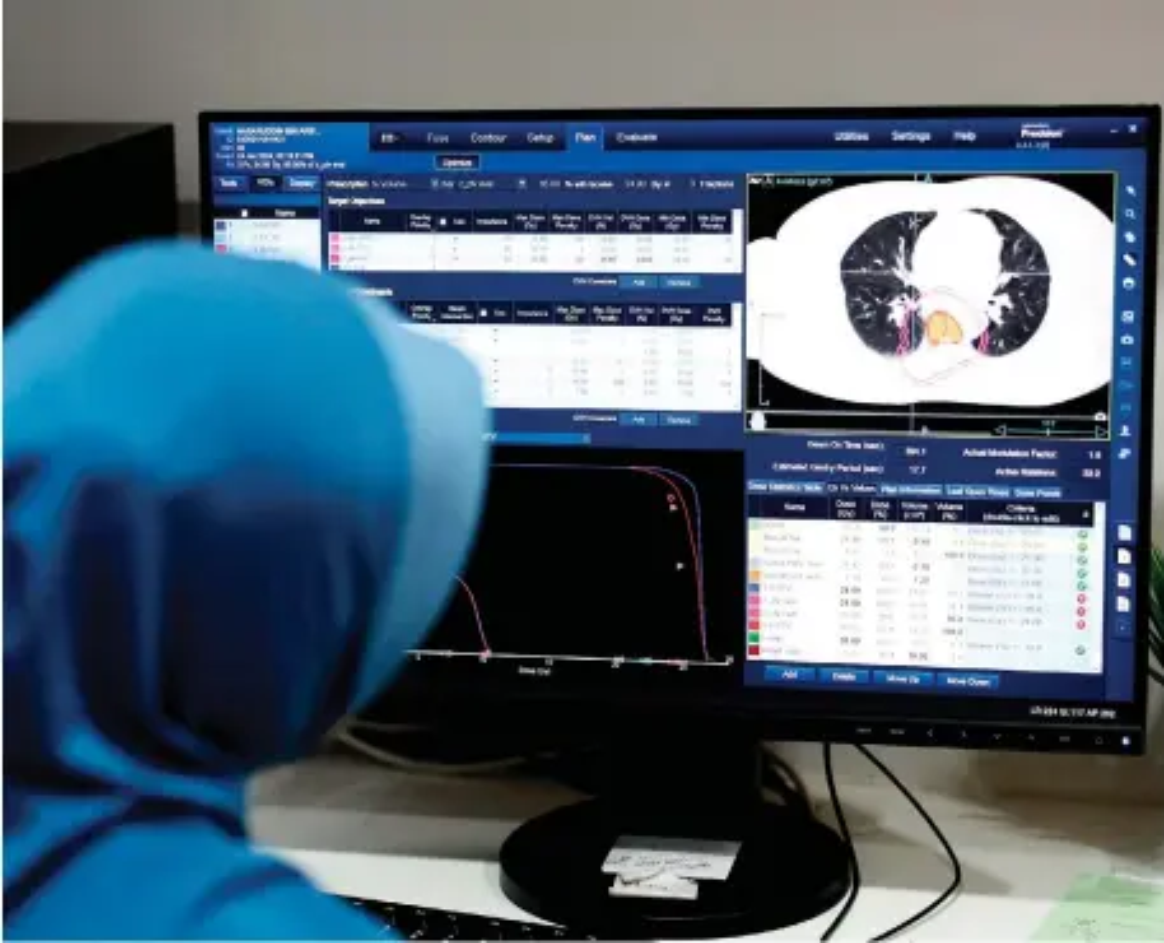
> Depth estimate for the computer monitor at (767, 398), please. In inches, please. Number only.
66.7
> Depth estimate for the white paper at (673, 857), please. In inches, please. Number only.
67.4
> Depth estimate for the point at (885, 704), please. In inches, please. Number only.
67.0
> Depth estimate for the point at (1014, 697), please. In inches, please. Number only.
66.5
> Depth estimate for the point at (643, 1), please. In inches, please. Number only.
72.7
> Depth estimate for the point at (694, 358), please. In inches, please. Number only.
66.8
